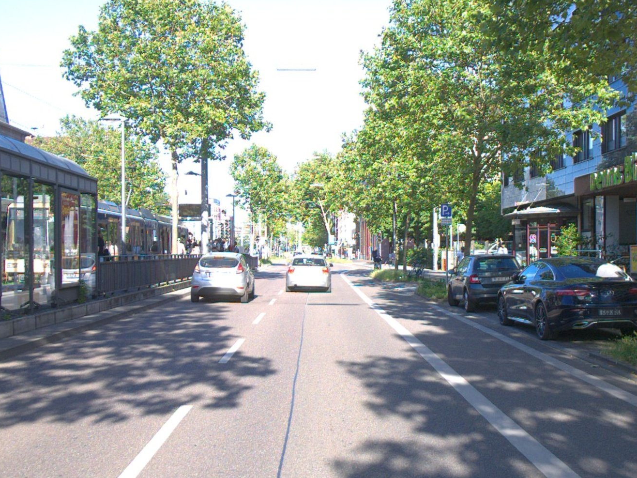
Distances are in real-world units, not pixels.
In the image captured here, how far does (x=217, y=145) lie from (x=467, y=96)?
34.5 ft

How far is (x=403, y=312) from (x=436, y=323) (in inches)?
119

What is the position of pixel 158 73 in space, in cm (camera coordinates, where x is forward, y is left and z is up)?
(2955, 601, 589)

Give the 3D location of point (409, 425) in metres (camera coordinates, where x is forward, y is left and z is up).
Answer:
(7.10, -0.83, -1.62)

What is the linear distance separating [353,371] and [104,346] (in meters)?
4.48

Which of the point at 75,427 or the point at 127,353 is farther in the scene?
the point at 127,353

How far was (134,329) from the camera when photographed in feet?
49.9

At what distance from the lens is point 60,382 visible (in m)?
9.10

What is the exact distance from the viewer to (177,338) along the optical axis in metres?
13.8

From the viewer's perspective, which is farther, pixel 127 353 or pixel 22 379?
pixel 127 353

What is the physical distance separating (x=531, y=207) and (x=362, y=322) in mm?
38659

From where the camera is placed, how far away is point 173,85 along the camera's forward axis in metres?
32.0

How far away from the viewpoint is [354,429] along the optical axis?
22.8 feet

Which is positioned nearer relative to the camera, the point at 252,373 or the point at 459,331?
the point at 252,373

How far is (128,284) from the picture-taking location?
20477 mm

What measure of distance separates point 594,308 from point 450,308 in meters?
9.25

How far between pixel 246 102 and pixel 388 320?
52.4 feet

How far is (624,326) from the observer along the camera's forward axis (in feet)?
46.0

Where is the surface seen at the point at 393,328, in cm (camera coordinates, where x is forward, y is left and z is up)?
(1631, -156, -177)

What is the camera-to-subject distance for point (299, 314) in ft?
64.8

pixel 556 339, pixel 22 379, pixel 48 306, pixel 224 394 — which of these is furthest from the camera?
pixel 48 306

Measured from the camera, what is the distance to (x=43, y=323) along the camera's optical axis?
13781 millimetres

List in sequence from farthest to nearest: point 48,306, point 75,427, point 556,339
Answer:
point 48,306 → point 556,339 → point 75,427
